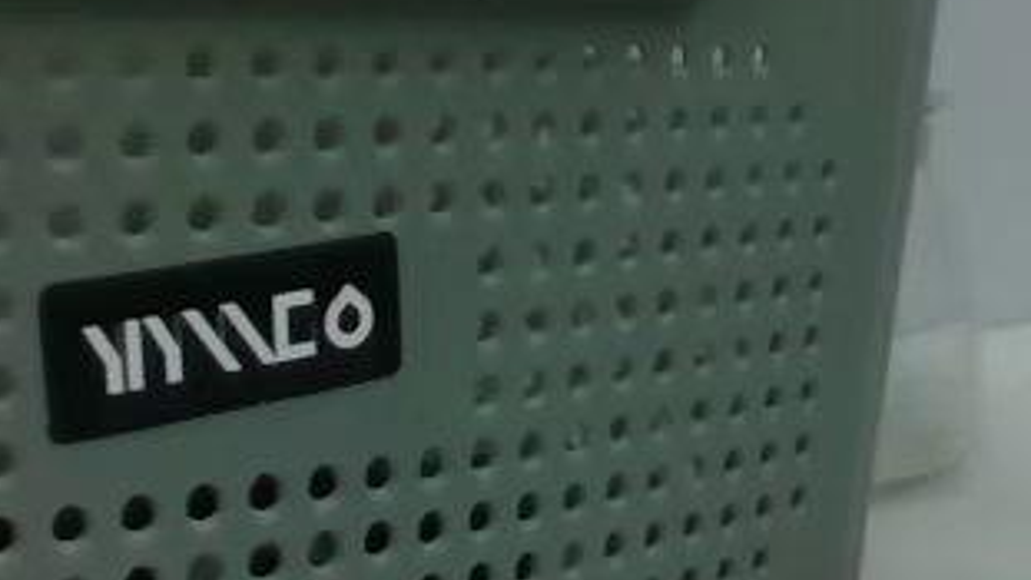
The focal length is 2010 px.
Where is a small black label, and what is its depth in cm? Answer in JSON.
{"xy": [167, 346], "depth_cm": 27.5}
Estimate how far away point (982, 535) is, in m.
0.564
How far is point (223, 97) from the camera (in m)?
0.273
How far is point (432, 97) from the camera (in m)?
0.296
